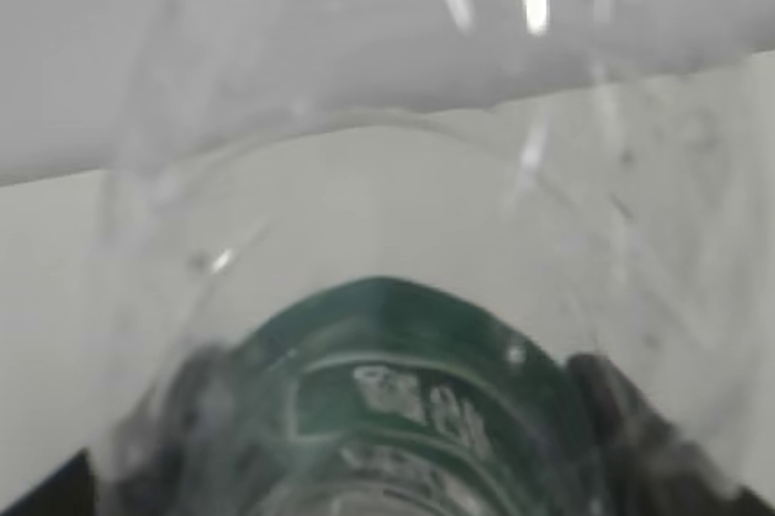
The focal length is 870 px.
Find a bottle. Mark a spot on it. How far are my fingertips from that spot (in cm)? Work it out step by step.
Where the fingertips would meet: pixel (402, 418), depth ≈ 12.0 cm
Bottle: pixel (415, 43), depth ≈ 33.2 cm
Ahead = object depth − fingertip depth = 33.2 − 12.0 = 21.2 cm
Right of the fingertips ≈ 1.0 cm
Down from the fingertips ≈ -8.0 cm
Total distance = √(ahead² + right² + down²) = √(21.2² + 1.0² + (-8.0)²) = 22.7 cm
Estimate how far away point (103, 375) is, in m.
0.21
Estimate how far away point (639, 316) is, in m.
0.24
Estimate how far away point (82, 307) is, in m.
0.22
